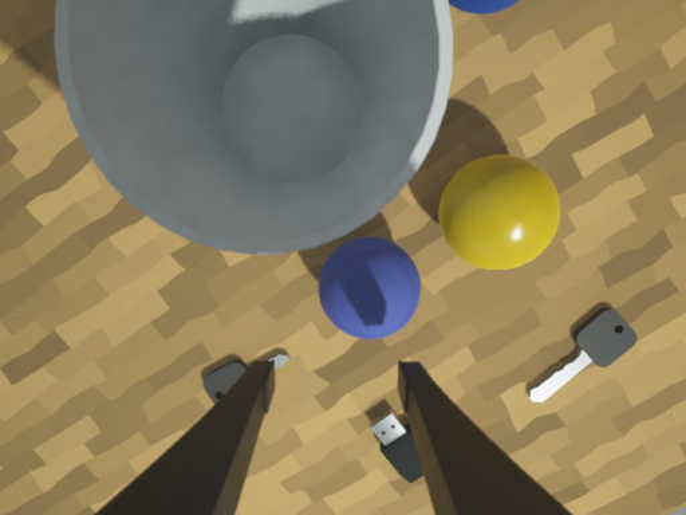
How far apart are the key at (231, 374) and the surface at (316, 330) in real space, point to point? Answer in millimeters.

43

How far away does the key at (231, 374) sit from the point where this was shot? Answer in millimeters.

192

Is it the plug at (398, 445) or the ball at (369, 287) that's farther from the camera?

plug

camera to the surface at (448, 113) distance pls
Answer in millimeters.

175

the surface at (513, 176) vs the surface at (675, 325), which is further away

surface at (675, 325)

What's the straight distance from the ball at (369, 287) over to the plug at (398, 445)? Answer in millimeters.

90

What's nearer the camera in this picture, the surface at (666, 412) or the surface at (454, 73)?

surface at (454, 73)

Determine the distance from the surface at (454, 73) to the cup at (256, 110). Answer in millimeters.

81

